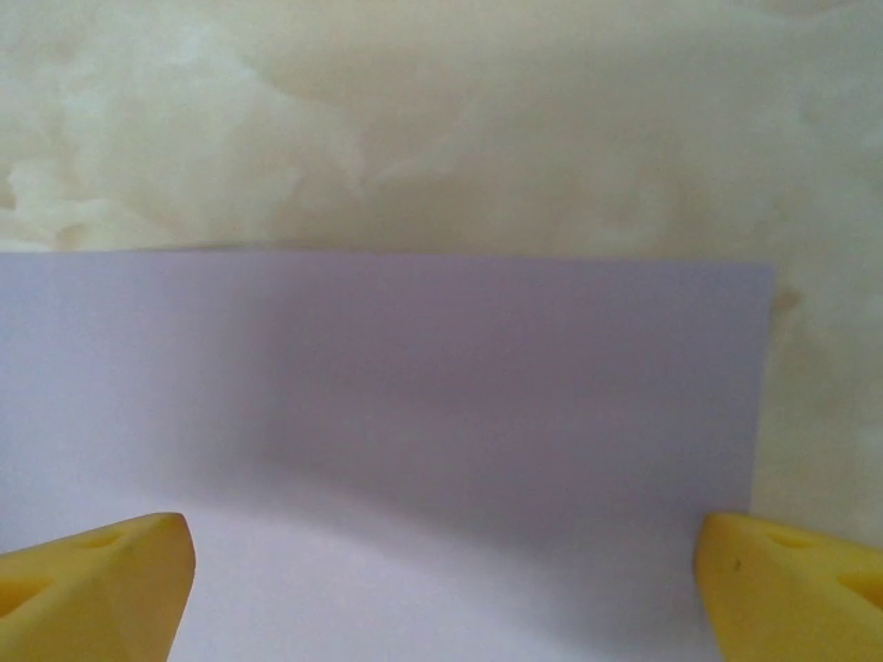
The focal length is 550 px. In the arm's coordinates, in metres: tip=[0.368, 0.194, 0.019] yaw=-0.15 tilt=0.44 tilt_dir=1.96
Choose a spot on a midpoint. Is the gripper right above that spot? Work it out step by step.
Midpoint: at (442, 586)
Spot straight below the gripper: (456, 519)
Gap right in the picture ≈ -0.003 m
Gap up in the picture ≈ -0.014 m
Picture right, in the arm's axes = (cos(yaw), sin(yaw)) = (cos(-0.15), sin(-0.15)) = (0.989, -0.149)
Picture up, in the arm's axes = (-sin(yaw), cos(yaw)) = (0.149, 0.989)
Move = gap right × picture right + gap up × picture up = -0.003 × (0.989, -0.149) + (-0.014) × (0.149, 0.989) = (-0.005, -0.013) m
Goal = tip + move = (0.368, 0.194) + (-0.005, -0.013) = (0.363, 0.181) m
Distance to move = √((-0.005)² + (-0.013)²) = 0.014 m
Lined up (within 0.02 m)? 0.014 < 0.02, so yes
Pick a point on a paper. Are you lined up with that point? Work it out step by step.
Paper: at (415, 388)
Spot straight below the gripper: (456, 519)
Gap right in the picture ≈ -0.008 m
Gap up in the picture ≈ 0.025 m
Picture right, in the arm's axes = (cos(yaw), sin(yaw)) = (cos(-0.15), sin(-0.15)) = (0.989, -0.149)
Picture up, in the arm's axes = (-sin(yaw), cos(yaw)) = (0.149, 0.989)
Move = gap right × picture right + gap up × picture up = -0.008 × (0.989, -0.149) + 0.025 × (0.149, 0.989) = (-0.004, 0.026) m
Goal = tip + move = (0.368, 0.194) + (-0.004, 0.026) = (0.364, 0.220) m
Distance to move = √((-0.004)² + 0.026²) = 0.026 m
Lined up (within 0.02 m)? 0.026 ≥ 0.02, so no
